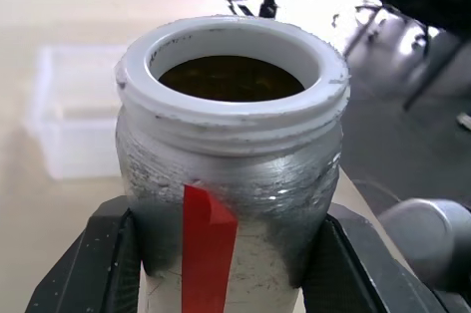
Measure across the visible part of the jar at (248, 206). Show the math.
Physical span ≈ 3.8 cm
Edge pixels: (130, 206), (328, 206)
Span in pixels = 328 − 130 = 198 px
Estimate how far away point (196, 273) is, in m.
0.075
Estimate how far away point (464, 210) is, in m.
0.379
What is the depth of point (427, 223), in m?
0.387
